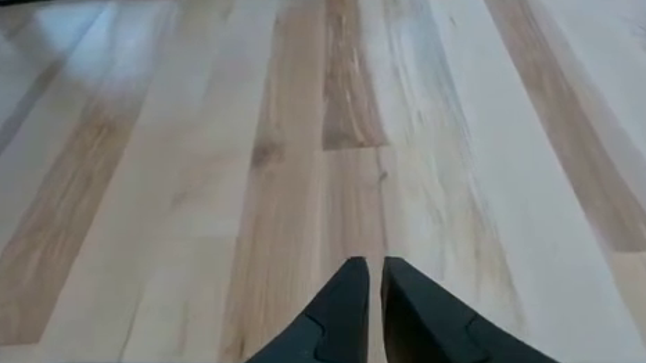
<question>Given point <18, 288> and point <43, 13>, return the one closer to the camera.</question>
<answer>point <18, 288></answer>
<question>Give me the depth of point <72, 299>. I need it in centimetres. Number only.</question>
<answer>22.3</answer>
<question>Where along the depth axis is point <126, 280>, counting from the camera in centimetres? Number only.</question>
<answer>22.8</answer>
